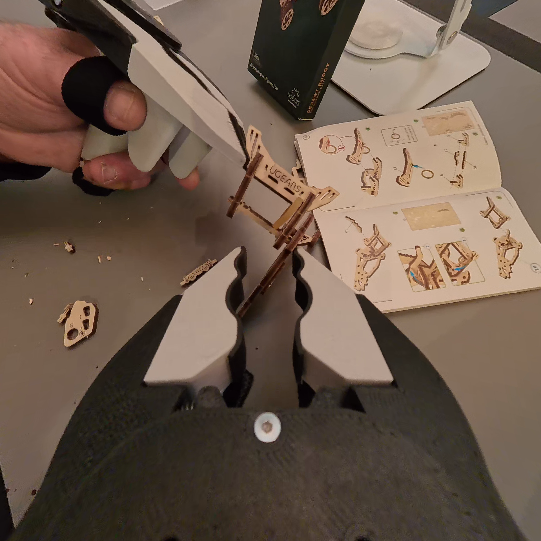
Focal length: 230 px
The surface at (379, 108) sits 230 millimetres from the camera.
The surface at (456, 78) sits 242 millimetres from the camera.
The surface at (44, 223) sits 200 millimetres from the camera.
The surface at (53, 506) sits 42 millimetres from the camera.
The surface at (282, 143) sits 224 millimetres from the camera.
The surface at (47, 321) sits 169 millimetres from the camera.
